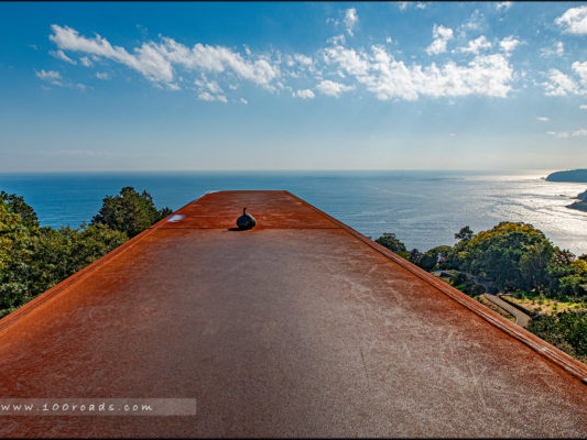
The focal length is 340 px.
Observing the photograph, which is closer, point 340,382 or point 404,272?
point 340,382

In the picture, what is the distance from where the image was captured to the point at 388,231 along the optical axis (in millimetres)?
74043

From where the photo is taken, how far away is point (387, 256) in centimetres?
481

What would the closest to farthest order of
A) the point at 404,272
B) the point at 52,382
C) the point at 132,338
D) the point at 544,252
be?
the point at 52,382, the point at 132,338, the point at 404,272, the point at 544,252

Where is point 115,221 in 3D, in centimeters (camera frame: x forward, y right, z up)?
(2768, -1586, -18)

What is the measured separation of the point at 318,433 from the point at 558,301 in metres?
41.7

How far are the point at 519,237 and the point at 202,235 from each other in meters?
47.5

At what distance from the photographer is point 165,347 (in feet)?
8.19

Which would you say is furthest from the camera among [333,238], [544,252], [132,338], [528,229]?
[528,229]

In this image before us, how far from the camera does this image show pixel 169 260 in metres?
4.16

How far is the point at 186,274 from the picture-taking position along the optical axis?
3.74m

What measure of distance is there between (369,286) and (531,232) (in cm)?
5026

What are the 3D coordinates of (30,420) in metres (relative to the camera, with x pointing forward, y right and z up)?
(1.88, -1.64, -1.26)

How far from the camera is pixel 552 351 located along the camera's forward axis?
2.92 meters

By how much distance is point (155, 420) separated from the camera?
1.98 meters

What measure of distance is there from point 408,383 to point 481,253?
160ft

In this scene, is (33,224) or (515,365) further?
(33,224)

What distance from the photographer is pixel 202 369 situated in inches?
92.2

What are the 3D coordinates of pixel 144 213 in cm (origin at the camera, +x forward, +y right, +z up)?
(3109, -1468, 56)

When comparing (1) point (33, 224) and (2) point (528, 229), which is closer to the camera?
(1) point (33, 224)

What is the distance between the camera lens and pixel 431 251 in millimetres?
52921

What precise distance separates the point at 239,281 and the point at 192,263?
0.79m

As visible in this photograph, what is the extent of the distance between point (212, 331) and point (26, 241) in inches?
721
